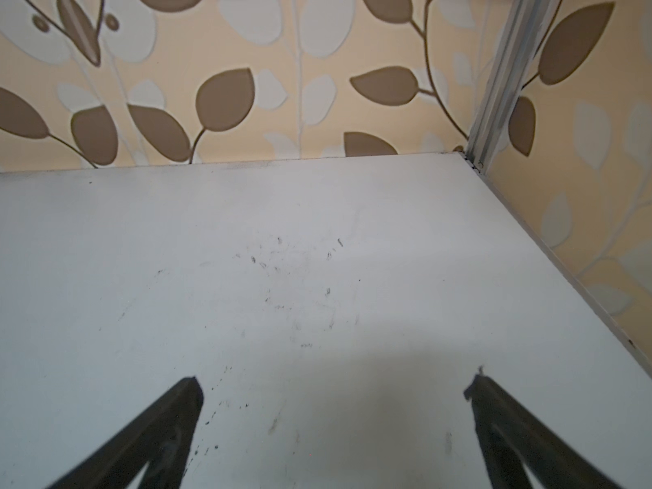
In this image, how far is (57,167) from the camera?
485 mm

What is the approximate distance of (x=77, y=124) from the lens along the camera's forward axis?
44.5cm

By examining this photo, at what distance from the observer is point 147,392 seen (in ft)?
0.700

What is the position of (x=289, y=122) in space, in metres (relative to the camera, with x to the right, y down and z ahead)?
(-0.059, -0.192, 0.456)

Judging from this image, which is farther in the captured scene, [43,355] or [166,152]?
[166,152]

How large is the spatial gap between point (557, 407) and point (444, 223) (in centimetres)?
19.7

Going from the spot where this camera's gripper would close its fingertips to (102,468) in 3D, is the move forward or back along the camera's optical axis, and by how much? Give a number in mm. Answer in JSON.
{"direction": "back", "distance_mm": 30}

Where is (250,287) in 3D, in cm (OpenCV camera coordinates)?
(-7.5, 4.0, 27.8)

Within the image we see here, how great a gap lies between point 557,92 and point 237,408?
49.7cm

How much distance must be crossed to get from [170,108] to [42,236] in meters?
0.235

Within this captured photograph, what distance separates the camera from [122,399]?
0.690 feet

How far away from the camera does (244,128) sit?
45.9 centimetres

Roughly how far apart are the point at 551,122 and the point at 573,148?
0.176ft

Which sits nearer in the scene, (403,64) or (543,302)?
(543,302)

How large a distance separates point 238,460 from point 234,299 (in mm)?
123

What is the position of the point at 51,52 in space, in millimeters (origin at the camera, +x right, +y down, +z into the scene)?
(-378, -248, 384)

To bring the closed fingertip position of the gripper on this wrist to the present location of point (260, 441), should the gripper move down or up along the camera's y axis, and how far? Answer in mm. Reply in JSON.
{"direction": "down", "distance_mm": 75}

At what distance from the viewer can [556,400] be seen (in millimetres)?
197

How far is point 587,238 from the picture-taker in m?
0.317

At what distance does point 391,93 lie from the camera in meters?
0.432

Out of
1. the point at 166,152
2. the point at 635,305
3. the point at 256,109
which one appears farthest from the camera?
the point at 166,152

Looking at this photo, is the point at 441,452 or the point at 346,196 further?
the point at 346,196

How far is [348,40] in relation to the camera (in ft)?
1.265

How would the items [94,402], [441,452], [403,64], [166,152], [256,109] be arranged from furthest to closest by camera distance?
[166,152] → [256,109] → [403,64] → [94,402] → [441,452]

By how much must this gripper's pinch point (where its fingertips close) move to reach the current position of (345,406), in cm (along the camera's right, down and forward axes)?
(1.2, 6.1, 10.5)

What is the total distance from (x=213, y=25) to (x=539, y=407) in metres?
0.526

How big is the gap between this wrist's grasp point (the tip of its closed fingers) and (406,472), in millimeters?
125
